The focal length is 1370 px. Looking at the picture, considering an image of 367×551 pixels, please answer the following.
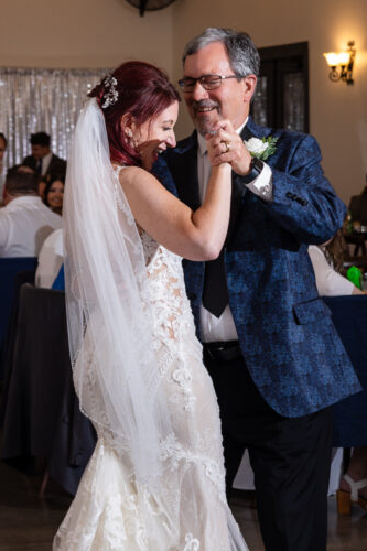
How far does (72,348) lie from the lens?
10.8 ft

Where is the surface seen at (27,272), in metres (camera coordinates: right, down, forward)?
(-0.72, -0.01, 6.28)

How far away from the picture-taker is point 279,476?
326 cm

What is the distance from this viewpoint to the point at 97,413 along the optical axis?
3.21m

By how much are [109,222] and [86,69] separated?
11.6 m

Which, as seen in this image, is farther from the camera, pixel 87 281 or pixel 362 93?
pixel 362 93

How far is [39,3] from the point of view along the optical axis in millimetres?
14392

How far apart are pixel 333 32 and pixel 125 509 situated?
9.12 meters

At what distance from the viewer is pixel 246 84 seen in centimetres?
310

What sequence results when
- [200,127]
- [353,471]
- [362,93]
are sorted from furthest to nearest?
[362,93], [353,471], [200,127]

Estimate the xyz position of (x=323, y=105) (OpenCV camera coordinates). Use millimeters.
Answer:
(1230, -1497, 12043)

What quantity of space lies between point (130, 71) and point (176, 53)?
12.0 meters

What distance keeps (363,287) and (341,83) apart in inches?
226

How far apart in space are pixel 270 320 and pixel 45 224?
13.3 feet

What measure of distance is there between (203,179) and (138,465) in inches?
26.9

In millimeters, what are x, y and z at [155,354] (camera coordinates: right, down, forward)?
(-63, 181, 3162)

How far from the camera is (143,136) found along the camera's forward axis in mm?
3148

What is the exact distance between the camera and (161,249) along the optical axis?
316cm

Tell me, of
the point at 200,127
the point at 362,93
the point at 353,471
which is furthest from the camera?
the point at 362,93

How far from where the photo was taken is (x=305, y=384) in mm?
3181

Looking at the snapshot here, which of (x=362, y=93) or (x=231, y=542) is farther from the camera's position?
(x=362, y=93)

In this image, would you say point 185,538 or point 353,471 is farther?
point 353,471

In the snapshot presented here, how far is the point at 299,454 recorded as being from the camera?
10.7ft
